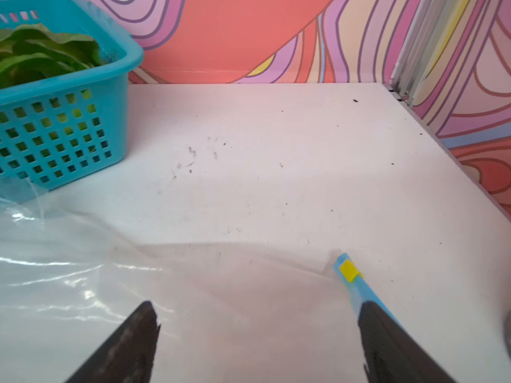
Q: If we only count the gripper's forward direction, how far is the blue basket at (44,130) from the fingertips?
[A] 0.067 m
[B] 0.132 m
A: B
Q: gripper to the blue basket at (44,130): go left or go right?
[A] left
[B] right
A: A
